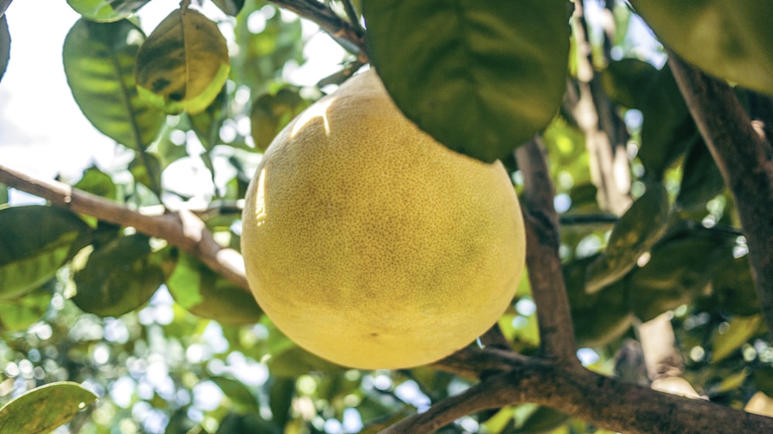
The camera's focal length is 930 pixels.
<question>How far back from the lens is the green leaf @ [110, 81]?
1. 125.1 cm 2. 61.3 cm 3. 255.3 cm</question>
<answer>2</answer>
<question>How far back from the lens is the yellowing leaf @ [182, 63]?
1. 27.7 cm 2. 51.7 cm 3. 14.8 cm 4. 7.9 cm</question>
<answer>2</answer>
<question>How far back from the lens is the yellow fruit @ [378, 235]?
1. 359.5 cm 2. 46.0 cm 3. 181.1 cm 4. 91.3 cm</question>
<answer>2</answer>
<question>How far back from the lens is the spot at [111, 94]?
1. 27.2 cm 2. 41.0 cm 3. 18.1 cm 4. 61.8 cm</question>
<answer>4</answer>
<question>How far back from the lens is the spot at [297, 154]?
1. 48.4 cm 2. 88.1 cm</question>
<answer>1</answer>
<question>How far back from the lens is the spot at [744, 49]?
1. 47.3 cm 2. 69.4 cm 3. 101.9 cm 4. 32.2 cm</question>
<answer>4</answer>
